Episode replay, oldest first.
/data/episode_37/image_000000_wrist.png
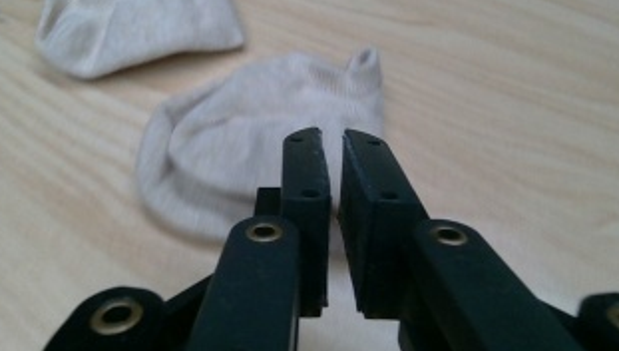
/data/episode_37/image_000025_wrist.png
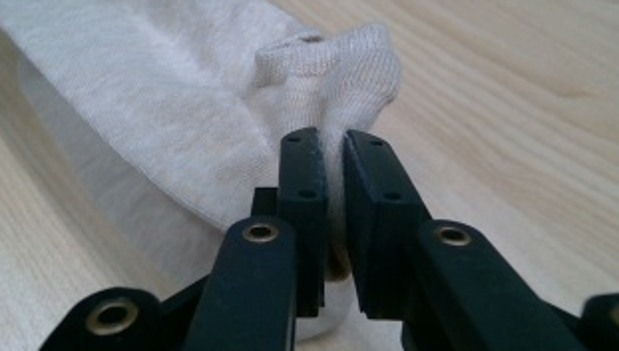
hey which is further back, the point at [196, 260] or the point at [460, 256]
The point at [196, 260].
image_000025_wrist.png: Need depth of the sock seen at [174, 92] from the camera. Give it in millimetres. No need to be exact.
Around 122 millimetres.
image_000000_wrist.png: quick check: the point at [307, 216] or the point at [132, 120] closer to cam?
The point at [307, 216].
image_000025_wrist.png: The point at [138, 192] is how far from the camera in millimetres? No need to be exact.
Around 131 millimetres.
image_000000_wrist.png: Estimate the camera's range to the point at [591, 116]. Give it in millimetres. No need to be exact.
Around 196 millimetres.
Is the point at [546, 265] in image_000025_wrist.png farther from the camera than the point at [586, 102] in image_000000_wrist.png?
Nope.
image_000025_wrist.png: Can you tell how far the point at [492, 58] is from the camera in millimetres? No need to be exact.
Around 215 millimetres.
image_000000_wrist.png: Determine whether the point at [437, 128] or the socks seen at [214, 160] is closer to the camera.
The socks seen at [214, 160].
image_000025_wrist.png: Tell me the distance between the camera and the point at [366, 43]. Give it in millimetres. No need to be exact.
Around 105 millimetres.
